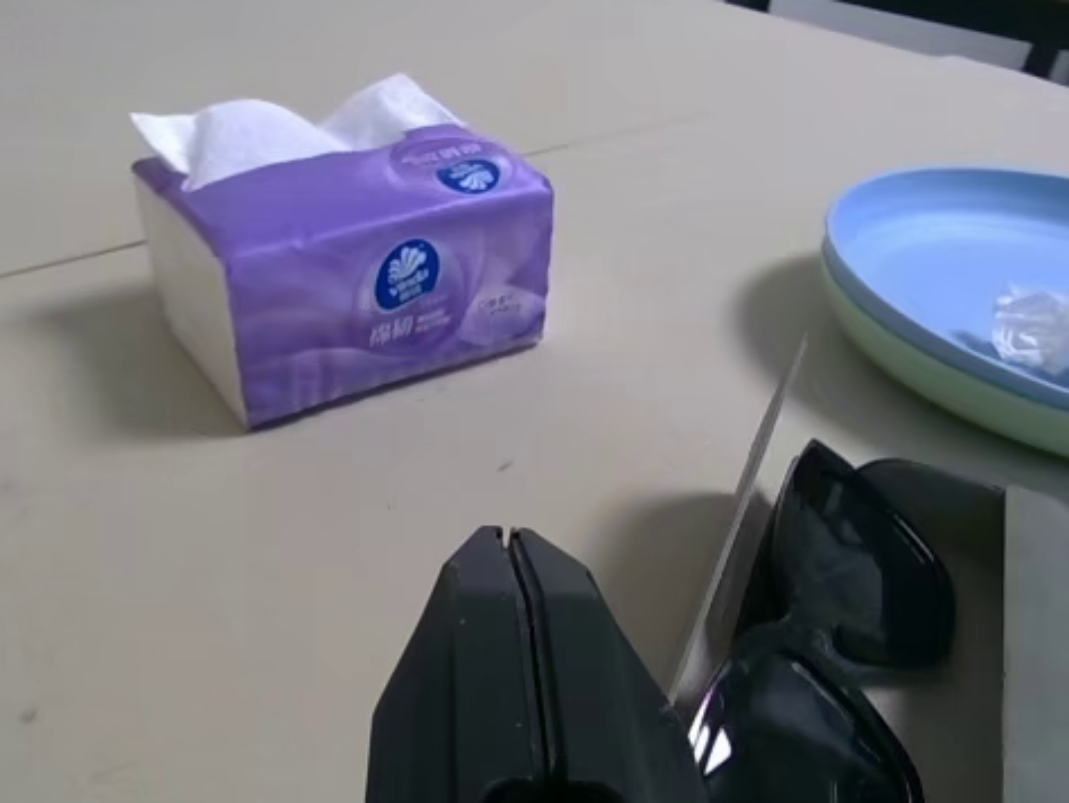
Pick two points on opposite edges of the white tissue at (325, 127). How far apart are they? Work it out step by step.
Actual span ≈ 10.3 cm
Edges: (157, 152), (447, 109)
Span in the image = √((447 − 157)² + (152 − 109)²) = 293 px
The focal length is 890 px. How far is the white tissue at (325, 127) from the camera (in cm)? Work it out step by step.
Distance from the camera = focal length × actual span / span in the image = 890 × 10.3 / 293 = 31.3 cm
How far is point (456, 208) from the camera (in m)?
0.281
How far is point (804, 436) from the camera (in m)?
0.295
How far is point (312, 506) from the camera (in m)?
0.263
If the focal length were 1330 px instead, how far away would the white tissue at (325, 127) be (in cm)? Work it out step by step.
Distance from the camera = focal length × actual span / span in the image = 1330 × 10.3 / 293 = 46.8 cm
